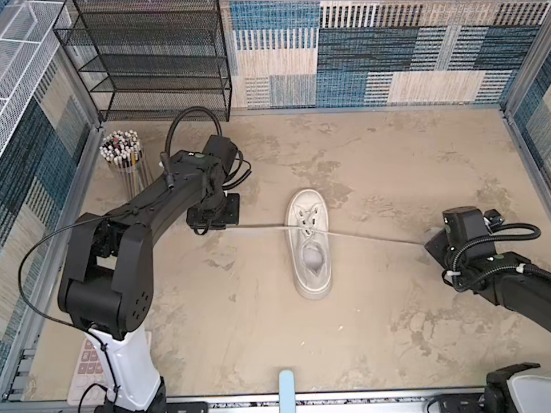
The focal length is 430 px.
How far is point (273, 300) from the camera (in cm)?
89.8
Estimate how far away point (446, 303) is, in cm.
88.4
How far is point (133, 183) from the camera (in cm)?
97.6
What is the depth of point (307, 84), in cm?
120.8
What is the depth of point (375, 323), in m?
0.860
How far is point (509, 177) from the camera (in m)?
1.089
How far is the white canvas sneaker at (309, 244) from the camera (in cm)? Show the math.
Opposite edges: (306, 188), (312, 299)
Physical span ≈ 24.5 cm
Span in pixels = √((312 − 306)² + (299 − 188)²) = 111 px
Depth = focal length × physical span ÷ span in pixels = 430 × 24.5 ÷ 111 = 94.9 cm
